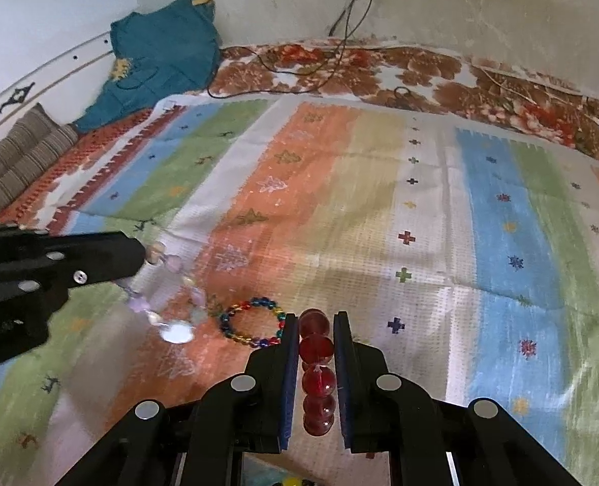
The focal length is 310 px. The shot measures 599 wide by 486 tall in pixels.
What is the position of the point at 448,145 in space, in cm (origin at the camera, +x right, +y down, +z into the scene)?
(25.6, -17.2, 48.1)

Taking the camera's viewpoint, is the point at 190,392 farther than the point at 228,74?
No

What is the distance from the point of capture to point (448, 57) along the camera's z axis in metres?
0.66

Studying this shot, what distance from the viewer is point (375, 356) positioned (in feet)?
0.31

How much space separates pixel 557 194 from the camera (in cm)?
38.6

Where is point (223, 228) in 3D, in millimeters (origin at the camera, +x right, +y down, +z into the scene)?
(-94, -18, 382)

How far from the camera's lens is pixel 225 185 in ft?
1.44

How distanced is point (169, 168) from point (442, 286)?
0.45 m

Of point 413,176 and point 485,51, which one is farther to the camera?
point 485,51

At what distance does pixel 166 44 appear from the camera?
78.2 cm

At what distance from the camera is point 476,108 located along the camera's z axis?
0.58m

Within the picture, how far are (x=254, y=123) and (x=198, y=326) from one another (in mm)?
410

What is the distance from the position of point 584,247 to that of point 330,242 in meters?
0.37

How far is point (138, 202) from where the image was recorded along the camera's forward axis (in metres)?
0.43

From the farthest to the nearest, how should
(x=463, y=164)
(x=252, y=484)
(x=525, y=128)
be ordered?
(x=525, y=128) → (x=463, y=164) → (x=252, y=484)

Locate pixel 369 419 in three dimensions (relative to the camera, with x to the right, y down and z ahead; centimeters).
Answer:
(1.7, 4.4, 6.8)

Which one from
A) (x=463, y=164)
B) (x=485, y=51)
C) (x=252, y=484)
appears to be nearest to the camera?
(x=252, y=484)

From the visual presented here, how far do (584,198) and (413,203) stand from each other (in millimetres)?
353

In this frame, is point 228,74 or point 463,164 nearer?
point 463,164

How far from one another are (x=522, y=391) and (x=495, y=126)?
1.818 feet

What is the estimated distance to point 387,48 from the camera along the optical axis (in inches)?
28.74

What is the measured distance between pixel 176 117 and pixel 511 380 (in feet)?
2.54

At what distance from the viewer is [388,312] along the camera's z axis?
0.28 metres
